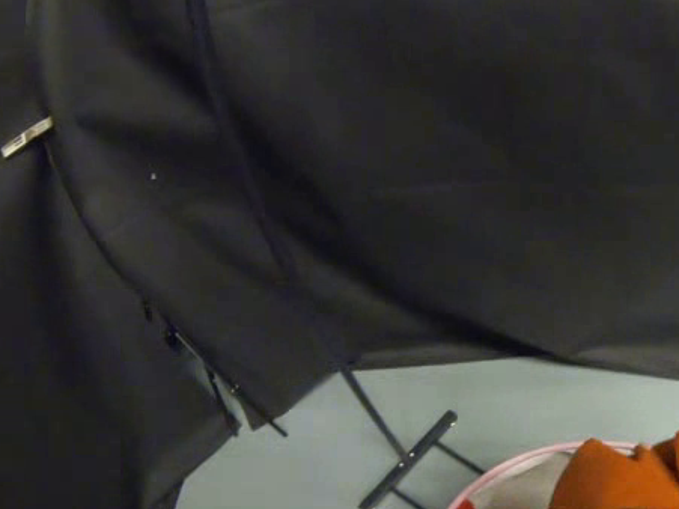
Prompt: Does pixel (366, 451) lie farther from the camera than pixel (423, 237)? Return a boolean.
Response: True

Prompt: Next: depth of pixel (200, 461) minus depth of pixel (194, 131). In metres, please.
Response: About 0.491 m.

Prompt: What depth would a depth sensor at the camera report for pixel (515, 429) in metres?
Response: About 0.997 m.

Prompt: Between pixel (428, 67) and pixel (164, 274), which is at greater depth?
Response: Pixel (164, 274).

